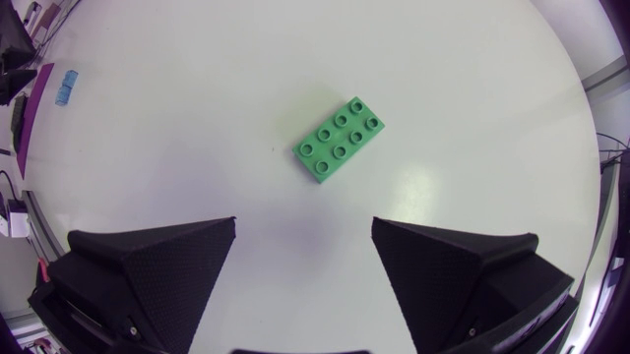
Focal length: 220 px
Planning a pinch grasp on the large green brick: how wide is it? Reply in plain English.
It measures about 3.1 centimeters.
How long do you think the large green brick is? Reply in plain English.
Approximately 6.2 centimeters.
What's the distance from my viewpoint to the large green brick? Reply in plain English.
Somewhere near 15.4 centimeters.
